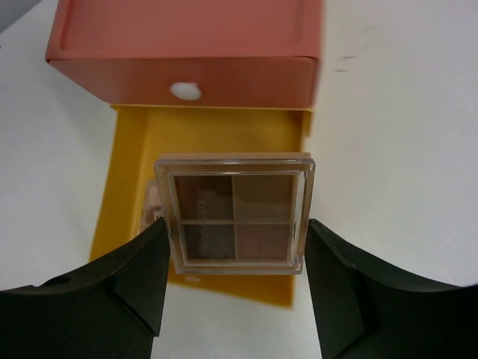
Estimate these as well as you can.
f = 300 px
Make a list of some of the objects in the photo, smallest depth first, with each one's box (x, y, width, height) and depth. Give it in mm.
- red box: [46, 0, 277, 108]; 175 mm
- yellow box: [90, 106, 221, 201]; 321 mm

